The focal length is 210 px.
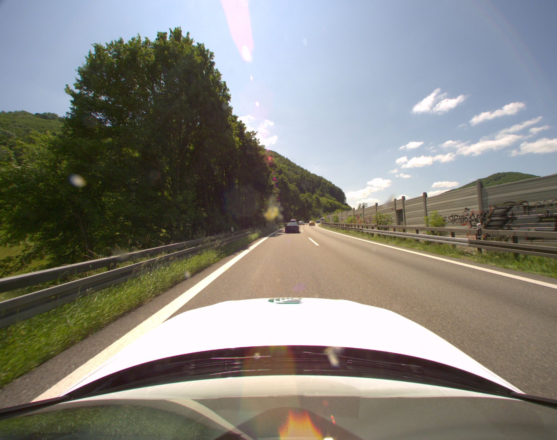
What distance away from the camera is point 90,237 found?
532 inches

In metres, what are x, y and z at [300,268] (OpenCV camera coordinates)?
(0.58, 1.56, 6.60)

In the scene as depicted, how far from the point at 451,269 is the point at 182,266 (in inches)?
307

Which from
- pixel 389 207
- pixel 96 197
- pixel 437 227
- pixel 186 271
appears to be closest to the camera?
pixel 186 271

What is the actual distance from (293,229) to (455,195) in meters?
16.4

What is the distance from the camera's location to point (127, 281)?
4.21 metres

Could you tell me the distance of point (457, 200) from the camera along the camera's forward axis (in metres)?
11.4

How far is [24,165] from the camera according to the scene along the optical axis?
10.4 m

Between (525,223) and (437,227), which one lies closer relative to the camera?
(525,223)

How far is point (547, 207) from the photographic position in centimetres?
790

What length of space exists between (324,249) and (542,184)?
8865 mm

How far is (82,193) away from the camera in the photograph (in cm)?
1415

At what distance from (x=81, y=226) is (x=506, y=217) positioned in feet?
72.7

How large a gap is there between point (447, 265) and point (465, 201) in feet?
21.1

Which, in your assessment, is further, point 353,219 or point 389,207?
point 353,219

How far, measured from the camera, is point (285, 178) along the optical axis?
62784mm

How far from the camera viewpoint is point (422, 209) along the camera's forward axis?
47.6 ft

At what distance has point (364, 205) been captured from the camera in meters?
26.1

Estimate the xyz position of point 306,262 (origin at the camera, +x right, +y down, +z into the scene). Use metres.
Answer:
(0.86, 1.56, 7.48)

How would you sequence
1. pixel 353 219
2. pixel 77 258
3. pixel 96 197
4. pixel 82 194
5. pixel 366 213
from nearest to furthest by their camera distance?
pixel 96 197 → pixel 82 194 → pixel 77 258 → pixel 366 213 → pixel 353 219

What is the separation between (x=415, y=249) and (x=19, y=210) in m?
21.2

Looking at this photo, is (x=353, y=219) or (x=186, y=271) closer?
(x=186, y=271)

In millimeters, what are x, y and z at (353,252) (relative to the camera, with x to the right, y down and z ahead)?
(3384, 1564, 9928)
